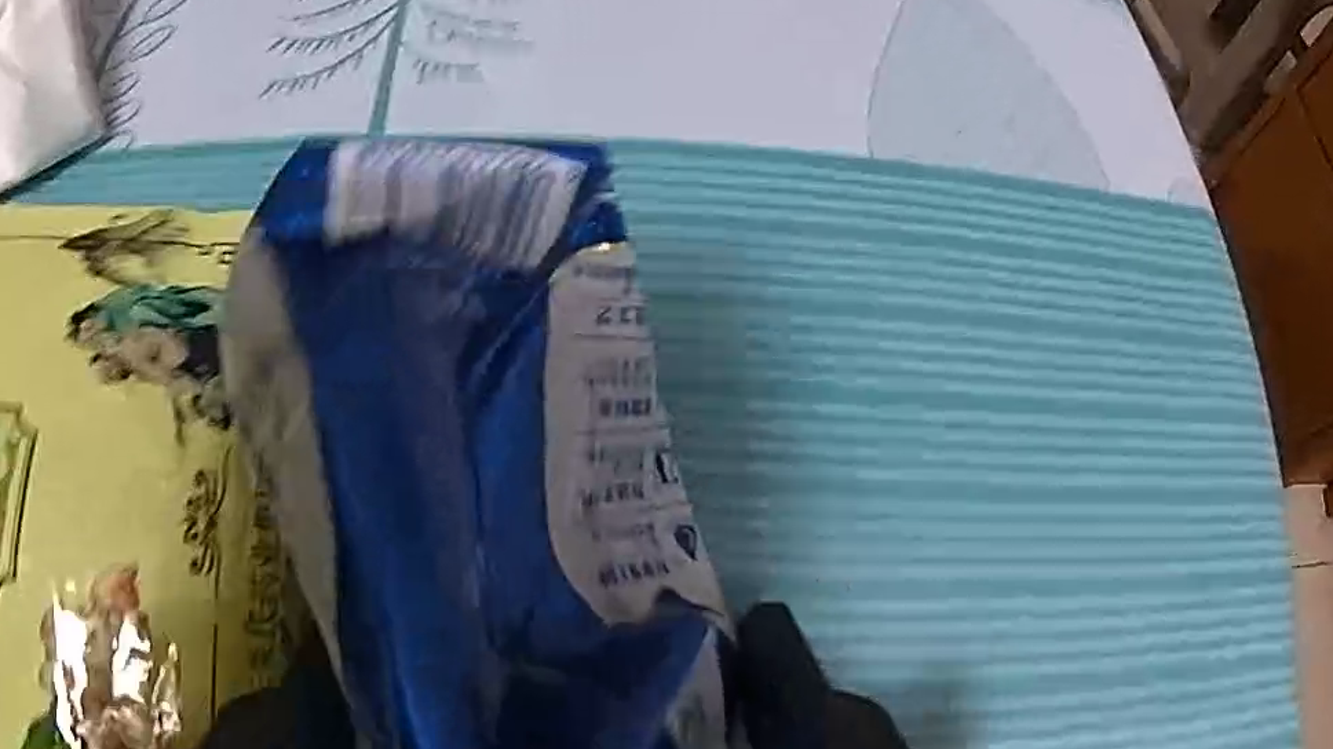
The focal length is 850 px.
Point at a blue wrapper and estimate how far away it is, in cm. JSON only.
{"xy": [464, 501], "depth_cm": 8.8}
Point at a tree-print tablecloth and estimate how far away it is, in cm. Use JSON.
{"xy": [822, 30], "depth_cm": 17.2}
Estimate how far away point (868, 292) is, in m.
0.146
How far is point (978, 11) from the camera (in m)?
0.174
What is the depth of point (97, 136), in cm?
16.7
